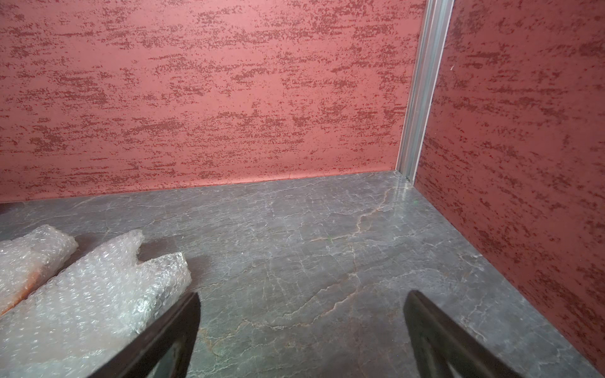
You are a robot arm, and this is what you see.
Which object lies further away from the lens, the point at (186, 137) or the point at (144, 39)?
point at (186, 137)
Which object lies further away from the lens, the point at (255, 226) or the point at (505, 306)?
point at (255, 226)
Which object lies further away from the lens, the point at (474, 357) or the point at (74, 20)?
point at (74, 20)
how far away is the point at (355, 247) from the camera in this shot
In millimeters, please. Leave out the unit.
300
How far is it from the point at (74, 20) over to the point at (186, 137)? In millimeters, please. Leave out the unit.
229
